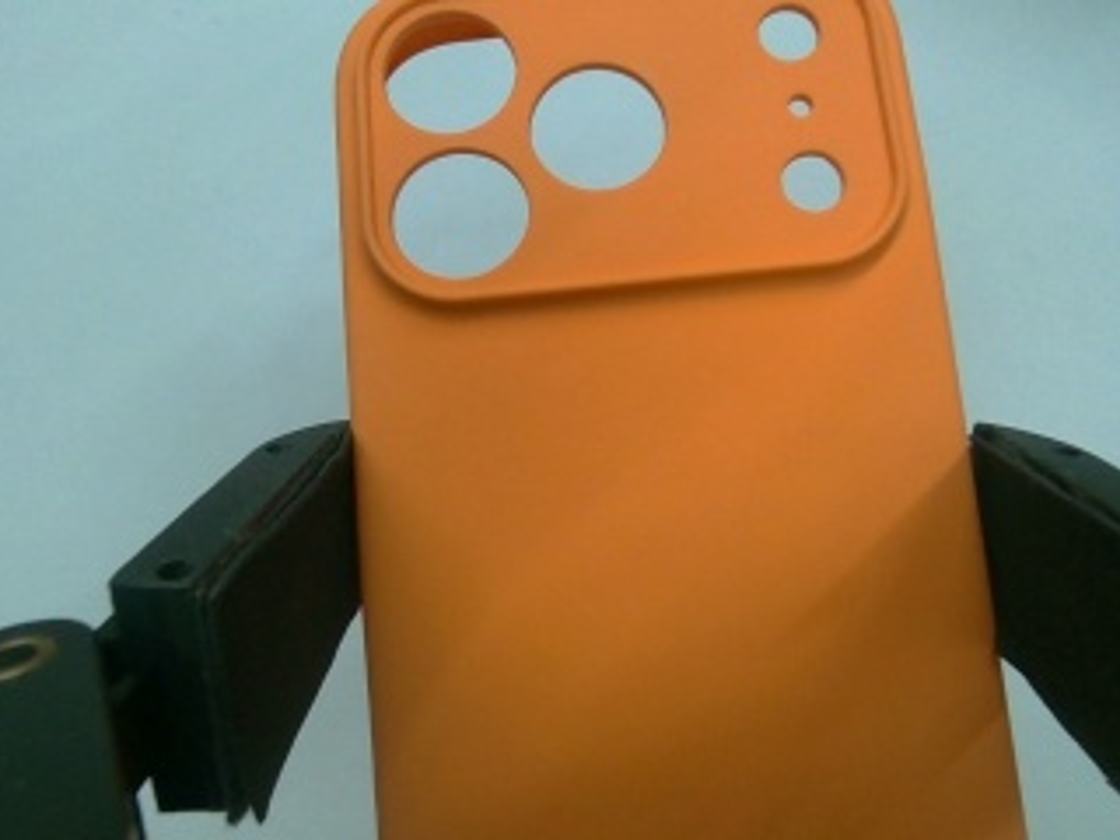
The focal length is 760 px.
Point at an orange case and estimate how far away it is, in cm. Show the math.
Location: (684, 638)
Endpoints: (357, 441), (957, 401)
Span in the image = sqrt((957 - 357)**2 + (441 - 401)**2) = 601 px
True span ~ 6.7 cm
Depth = focal length * true span / span in the image = 760 * 6.7 / 601 = 8.5 cm
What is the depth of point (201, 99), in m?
0.269
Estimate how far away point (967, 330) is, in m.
0.215
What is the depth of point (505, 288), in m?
0.084
